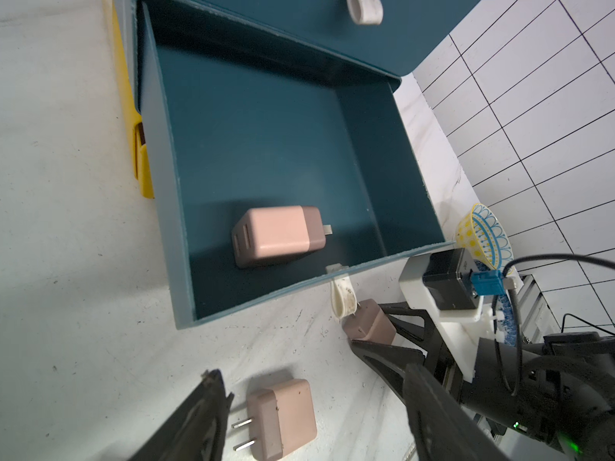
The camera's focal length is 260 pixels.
- the spot at pixel column 424, row 40 distance to camera: 17.2 centimeters
- est. distance the spot at pixel column 610, row 257 to the peach-pink plug near column 276, row 236: 72.3 centimeters
- the spot at pixel column 135, row 220 range from camera: 20.5 centimeters
